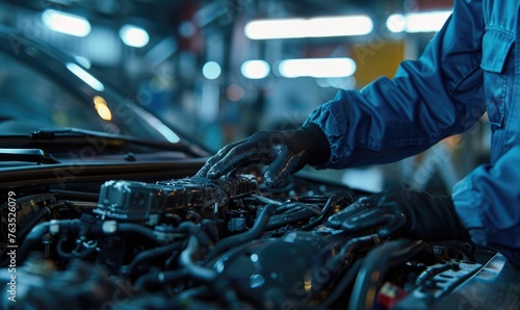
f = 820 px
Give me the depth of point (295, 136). Around 1.80 m
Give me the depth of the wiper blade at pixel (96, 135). Around 1.93 m
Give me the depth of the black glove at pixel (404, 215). Around 1.42 m
